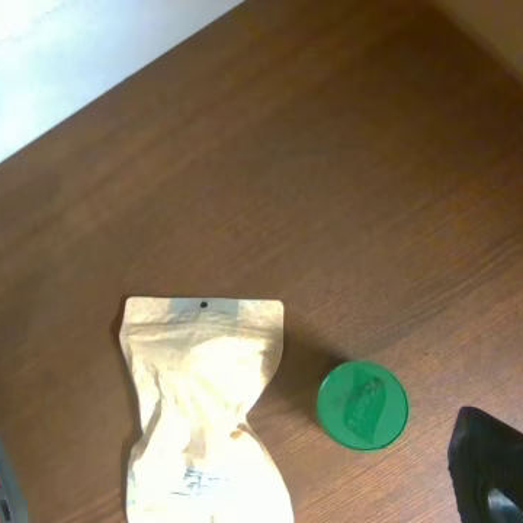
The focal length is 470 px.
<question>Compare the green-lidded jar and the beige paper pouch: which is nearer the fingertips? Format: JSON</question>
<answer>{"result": "green-lidded jar"}</answer>
